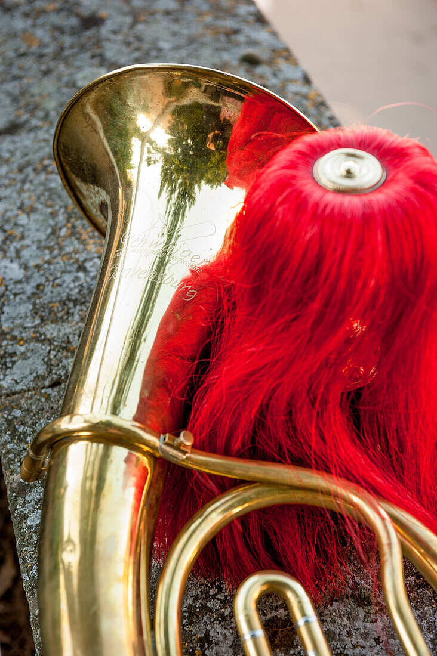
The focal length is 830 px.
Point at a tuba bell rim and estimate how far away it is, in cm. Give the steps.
Pixel: (154, 69)
Endpoints: (52, 148), (259, 84)
Span in the image = √((259 - 52)² + (148 - 84)²) = 217 px
Actual span ≈ 21.5 cm
Distance = focal length × actual span / span in the image = 830 × 21.5 / 217 = 82.2 cm
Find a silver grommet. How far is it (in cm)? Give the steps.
Pixel: (349, 171)
Endpoints: (313, 169), (385, 174)
Span in the image = √((385 - 313)² + (174 - 169)²) = 72 px
Actual span ≈ 5.9 cm
Distance = focal length × actual span / span in the image = 830 × 5.9 / 72 = 68.0 cm
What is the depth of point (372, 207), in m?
0.655
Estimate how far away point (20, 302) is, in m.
1.083
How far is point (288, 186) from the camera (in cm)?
67.8
